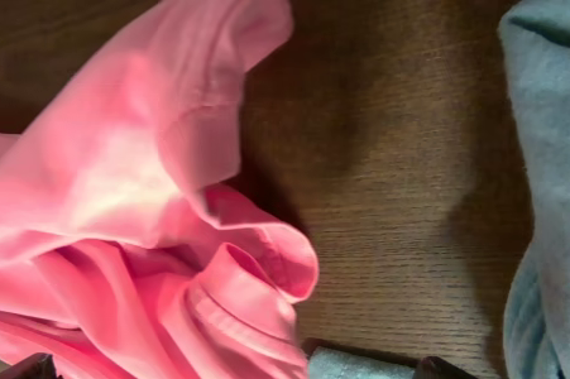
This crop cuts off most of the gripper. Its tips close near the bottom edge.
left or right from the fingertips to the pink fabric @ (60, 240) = left
